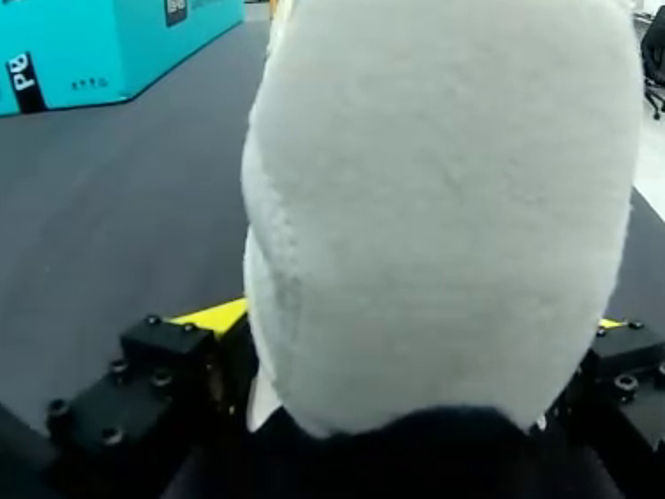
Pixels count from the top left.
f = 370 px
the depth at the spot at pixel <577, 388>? The camera is 2.6 inches from the spot at pixel <577, 388>.
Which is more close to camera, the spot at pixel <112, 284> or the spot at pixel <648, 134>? The spot at pixel <112, 284> is in front.
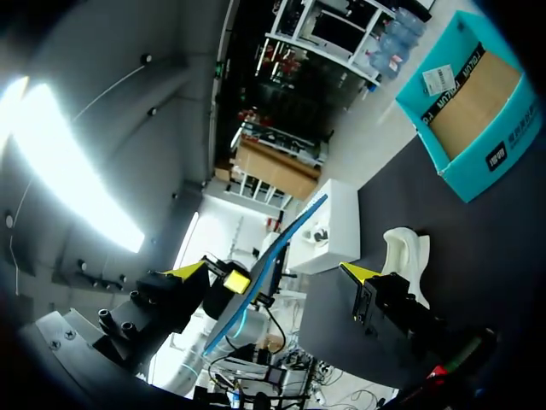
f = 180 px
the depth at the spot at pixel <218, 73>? The camera is 107.5 inches from the spot at pixel <218, 73>.
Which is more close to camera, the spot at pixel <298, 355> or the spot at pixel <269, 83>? The spot at pixel <298, 355> is in front.
